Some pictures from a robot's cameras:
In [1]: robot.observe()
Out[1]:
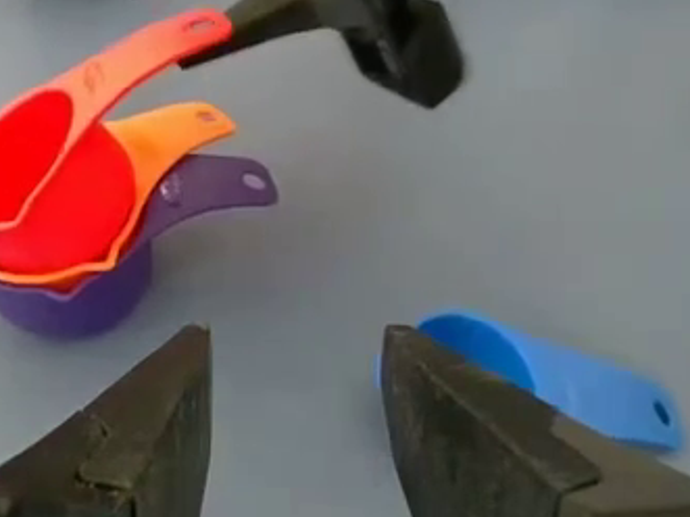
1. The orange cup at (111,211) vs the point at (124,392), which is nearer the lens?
The point at (124,392)
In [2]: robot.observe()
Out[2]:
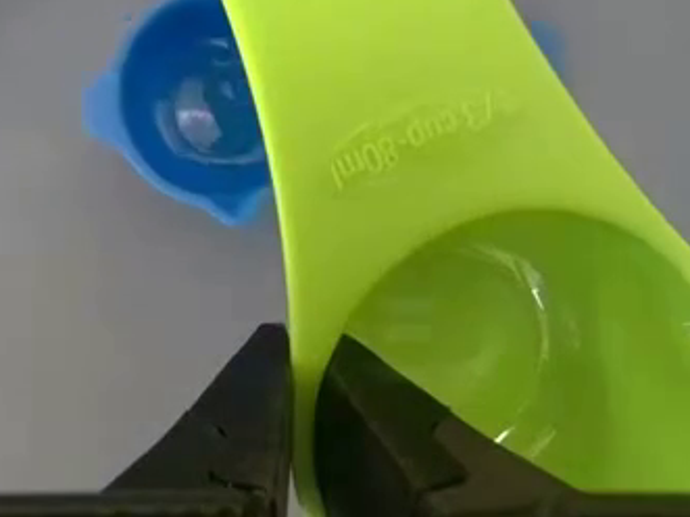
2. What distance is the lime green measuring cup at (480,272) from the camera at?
11.7 cm
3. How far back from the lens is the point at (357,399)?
7.9 cm
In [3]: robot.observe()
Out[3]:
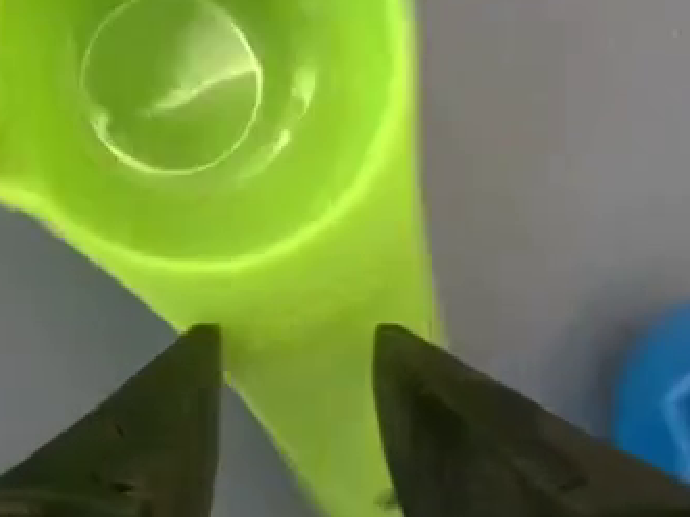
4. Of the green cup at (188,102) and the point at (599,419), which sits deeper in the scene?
The point at (599,419)
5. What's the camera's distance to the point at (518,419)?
7.6 cm
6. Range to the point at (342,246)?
10.8 cm
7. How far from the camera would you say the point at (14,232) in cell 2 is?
20.4 cm
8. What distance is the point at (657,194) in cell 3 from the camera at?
17.1 cm
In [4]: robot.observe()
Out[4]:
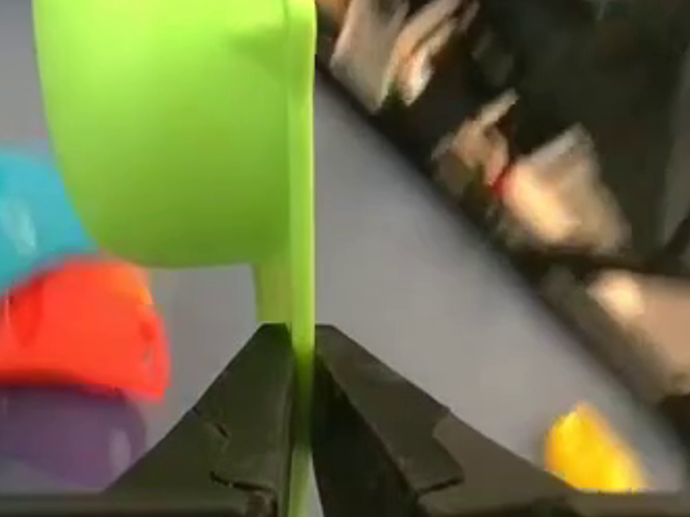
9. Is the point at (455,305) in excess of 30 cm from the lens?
Yes
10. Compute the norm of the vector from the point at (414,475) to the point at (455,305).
37.8 cm
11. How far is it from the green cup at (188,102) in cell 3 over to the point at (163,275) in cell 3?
4.0 cm
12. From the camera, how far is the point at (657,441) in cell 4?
59.5 cm
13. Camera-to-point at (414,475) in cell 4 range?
6.3 cm
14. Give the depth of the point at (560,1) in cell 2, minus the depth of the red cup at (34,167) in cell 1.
-6.4 cm
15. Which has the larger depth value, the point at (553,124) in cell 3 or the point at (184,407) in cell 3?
The point at (553,124) in cell 3
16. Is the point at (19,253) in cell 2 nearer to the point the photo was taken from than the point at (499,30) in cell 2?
No
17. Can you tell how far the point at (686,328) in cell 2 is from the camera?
10.3 cm
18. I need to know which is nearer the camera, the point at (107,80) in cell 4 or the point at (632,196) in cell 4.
The point at (107,80) in cell 4
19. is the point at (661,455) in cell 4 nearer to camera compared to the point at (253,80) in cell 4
No
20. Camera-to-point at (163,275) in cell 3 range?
9.8 cm
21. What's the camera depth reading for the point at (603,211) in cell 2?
9.1 cm
